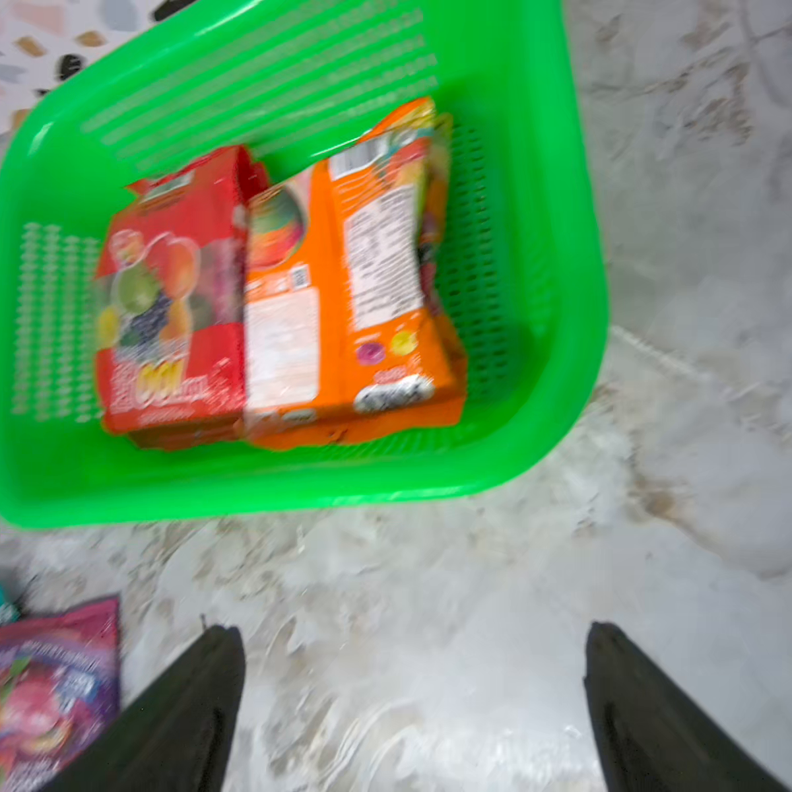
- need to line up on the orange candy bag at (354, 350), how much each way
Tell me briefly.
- It needs 34 millimetres to the left and 1 millimetre up.
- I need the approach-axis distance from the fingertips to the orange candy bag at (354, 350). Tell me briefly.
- Around 160 millimetres forward.
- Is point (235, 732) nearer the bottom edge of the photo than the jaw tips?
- Yes.
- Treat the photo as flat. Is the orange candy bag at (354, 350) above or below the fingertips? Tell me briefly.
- The orange candy bag at (354, 350) appears above the fingertips in the photo.
